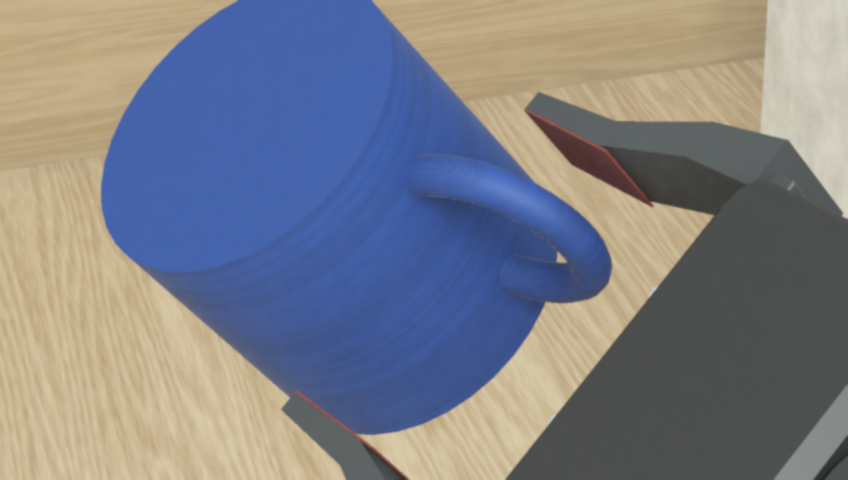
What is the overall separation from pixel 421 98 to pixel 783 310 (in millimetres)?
128

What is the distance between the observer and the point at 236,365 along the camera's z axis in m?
2.775

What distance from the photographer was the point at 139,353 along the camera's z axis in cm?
280.4

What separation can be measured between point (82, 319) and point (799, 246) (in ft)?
8.062

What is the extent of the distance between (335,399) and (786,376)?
164 millimetres

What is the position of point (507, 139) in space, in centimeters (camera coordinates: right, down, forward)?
(11.7, -14.1, 338.1)

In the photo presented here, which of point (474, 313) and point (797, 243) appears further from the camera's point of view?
point (474, 313)

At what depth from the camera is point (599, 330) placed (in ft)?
9.347

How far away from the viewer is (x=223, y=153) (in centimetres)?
57.3

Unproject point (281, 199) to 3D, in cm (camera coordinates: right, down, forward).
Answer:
(-3.3, -0.9, 55.3)

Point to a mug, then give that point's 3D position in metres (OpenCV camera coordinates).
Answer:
(339, 212), at (-0.019, -0.006, 0.549)

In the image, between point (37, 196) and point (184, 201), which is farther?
point (37, 196)

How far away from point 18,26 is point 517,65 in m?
0.743

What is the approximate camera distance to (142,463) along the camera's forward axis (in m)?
2.575

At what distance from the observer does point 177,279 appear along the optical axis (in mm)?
563

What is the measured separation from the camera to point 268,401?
2697 mm

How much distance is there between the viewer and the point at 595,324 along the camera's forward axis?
112.72 inches

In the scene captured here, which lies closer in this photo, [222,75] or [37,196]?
[222,75]
